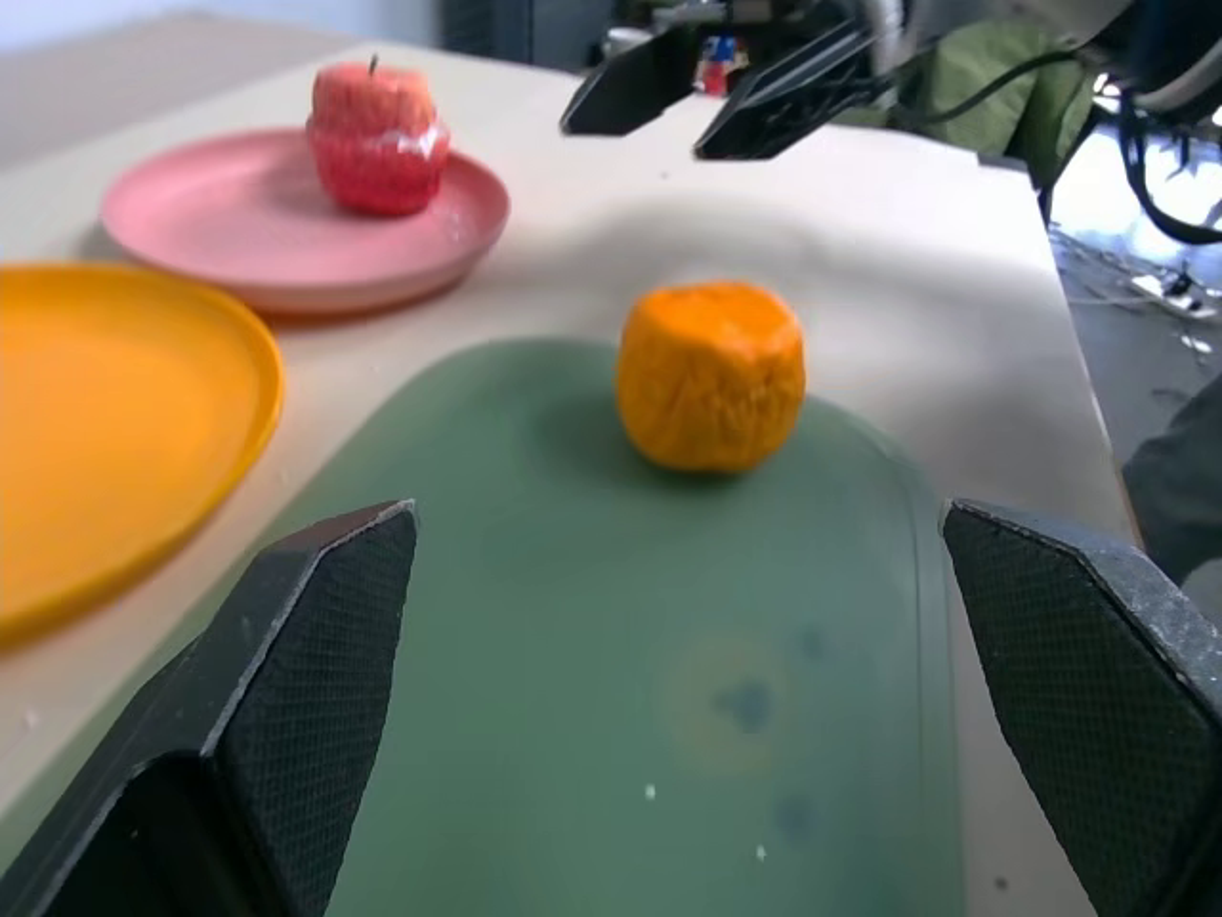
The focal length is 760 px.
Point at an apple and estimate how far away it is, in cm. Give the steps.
Location: (379, 138)
Endpoints: (378, 67), (378, 213)
Apparent span = 213 - 67 = 146 px
Physical span ~ 7.1 cm
Distance = focal length * physical span / apparent span = 760 * 7.1 / 146 = 37.0 cm
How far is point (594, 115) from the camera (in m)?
0.325
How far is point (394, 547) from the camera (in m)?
0.093
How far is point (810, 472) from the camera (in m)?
0.272
